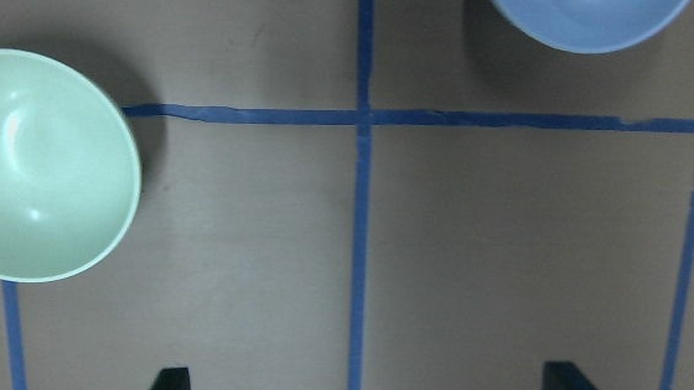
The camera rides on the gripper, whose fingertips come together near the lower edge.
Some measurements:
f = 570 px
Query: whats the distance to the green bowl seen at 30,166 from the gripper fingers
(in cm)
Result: Distance is 29.6 cm.
